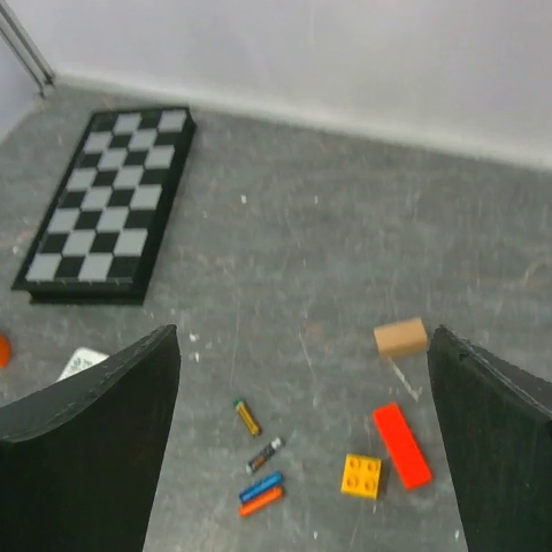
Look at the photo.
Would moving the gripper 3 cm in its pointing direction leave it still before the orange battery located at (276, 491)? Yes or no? yes
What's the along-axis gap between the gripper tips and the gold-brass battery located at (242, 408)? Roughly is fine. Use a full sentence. Measured along the approach axis, the fingertips are short of the gold-brass battery located at (242, 408) by 13 cm.
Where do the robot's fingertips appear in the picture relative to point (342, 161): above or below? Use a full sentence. The robot's fingertips appear below point (342, 161) in the picture.
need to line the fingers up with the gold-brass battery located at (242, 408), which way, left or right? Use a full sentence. With the gripper as reference, the gold-brass battery located at (242, 408) sits to the left.
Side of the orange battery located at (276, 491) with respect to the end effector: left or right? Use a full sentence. In the photo, the orange battery located at (276, 491) is found to the left of the gripper.
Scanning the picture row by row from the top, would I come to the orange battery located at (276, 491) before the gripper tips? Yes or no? No.
